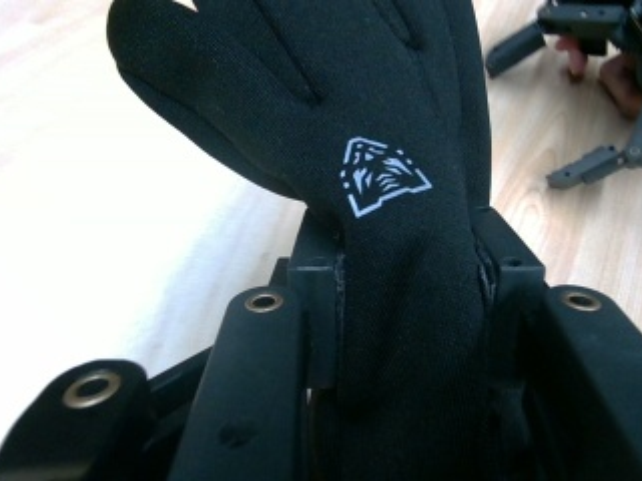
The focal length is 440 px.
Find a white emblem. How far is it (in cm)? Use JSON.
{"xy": [380, 179], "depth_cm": 8.7}
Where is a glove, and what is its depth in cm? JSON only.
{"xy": [344, 131], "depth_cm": 9.0}
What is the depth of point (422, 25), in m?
0.102
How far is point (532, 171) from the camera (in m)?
0.286
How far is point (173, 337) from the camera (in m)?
0.191
